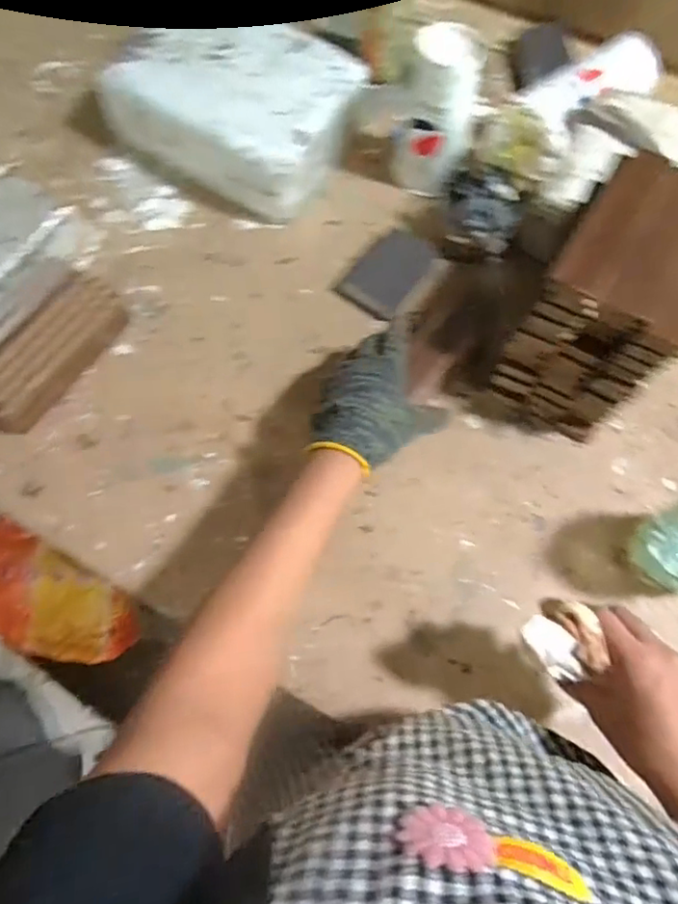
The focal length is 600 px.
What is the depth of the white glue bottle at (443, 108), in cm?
68.4
